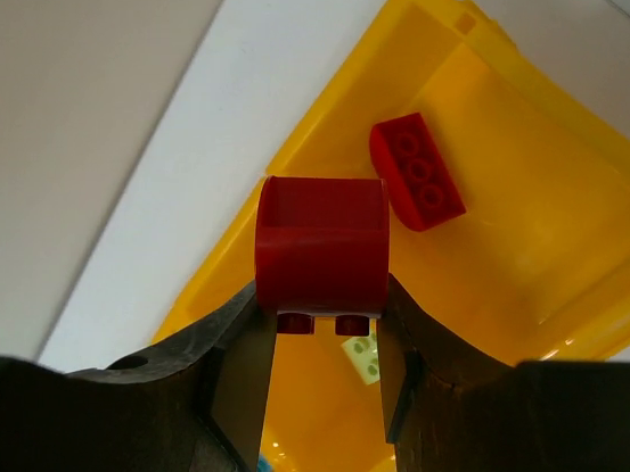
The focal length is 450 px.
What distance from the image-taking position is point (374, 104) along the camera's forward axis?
0.750 ft

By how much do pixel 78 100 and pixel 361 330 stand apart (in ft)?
1.007

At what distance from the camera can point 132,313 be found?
46.7 centimetres

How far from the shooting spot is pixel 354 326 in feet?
0.387

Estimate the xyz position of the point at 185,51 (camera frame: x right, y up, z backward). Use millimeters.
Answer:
(-103, 147, -357)

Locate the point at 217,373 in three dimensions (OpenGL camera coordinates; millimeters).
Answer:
(-16, -23, -77)

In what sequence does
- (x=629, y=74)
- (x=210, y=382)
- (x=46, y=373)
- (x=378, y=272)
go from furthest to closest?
(x=629, y=74), (x=378, y=272), (x=210, y=382), (x=46, y=373)

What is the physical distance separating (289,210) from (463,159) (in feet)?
0.562

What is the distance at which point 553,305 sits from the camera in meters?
0.236

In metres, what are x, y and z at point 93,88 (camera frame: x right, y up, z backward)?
(-0.161, 0.108, -0.331)

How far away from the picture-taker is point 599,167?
213 mm

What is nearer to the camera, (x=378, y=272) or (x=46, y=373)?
(x=46, y=373)

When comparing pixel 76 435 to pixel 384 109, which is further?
pixel 384 109

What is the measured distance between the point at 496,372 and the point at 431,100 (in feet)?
0.710

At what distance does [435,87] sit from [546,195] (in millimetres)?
87

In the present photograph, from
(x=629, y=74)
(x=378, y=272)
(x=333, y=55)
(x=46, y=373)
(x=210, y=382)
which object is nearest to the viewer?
(x=46, y=373)

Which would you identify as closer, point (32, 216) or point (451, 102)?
point (451, 102)

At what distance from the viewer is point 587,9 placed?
0.205m

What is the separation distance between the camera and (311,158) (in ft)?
0.759

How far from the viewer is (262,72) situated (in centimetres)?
32.3

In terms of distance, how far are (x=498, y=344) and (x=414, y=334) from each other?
173 millimetres

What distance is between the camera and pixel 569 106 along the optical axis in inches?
6.03

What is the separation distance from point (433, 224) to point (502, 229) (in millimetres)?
44
